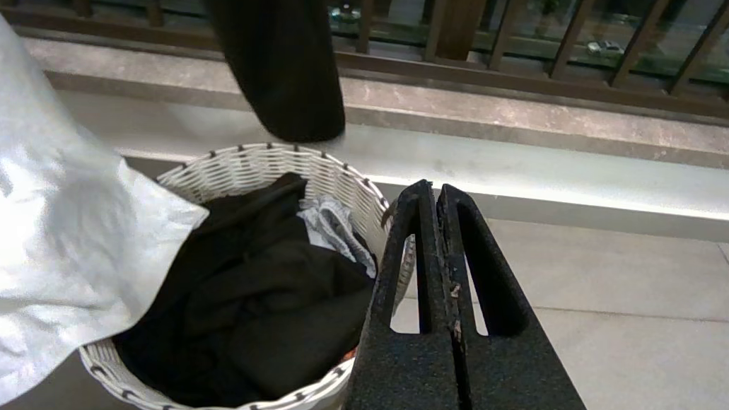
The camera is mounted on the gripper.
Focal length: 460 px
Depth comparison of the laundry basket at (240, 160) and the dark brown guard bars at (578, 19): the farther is the dark brown guard bars.
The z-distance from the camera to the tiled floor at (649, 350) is 86.8 centimeters.
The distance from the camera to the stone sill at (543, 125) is 87.7 centimeters.
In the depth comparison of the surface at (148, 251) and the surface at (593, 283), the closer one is the surface at (148, 251).
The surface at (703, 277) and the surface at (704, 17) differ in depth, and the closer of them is the surface at (704, 17).
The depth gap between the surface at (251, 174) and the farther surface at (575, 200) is 34.6 centimeters.
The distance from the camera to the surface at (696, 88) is 91.2 centimeters.
